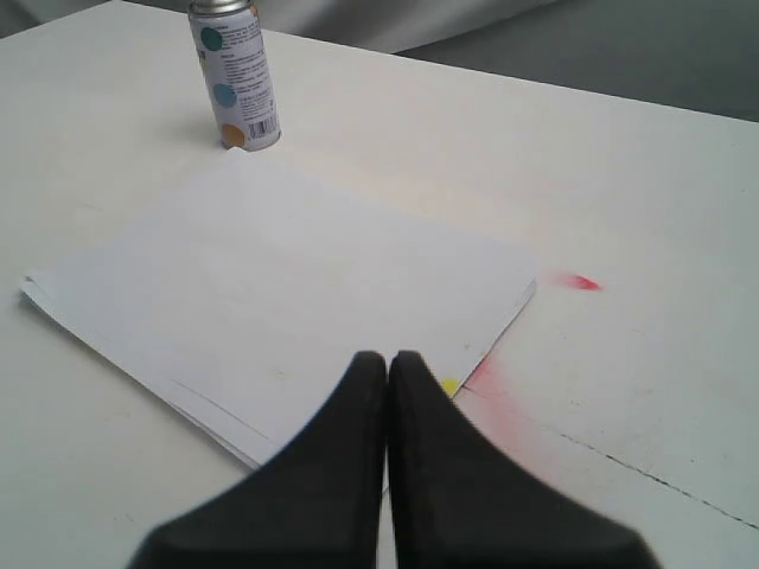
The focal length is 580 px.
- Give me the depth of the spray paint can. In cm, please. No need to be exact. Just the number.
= 50
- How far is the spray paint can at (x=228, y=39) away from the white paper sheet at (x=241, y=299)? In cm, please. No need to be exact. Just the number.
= 24
